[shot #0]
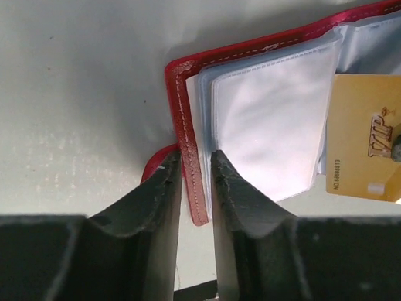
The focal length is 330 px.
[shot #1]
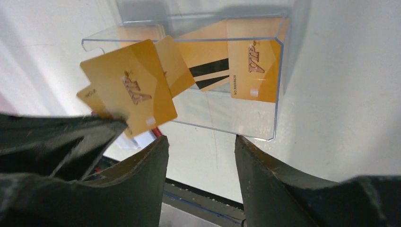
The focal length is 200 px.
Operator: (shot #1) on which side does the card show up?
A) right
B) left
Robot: B) left
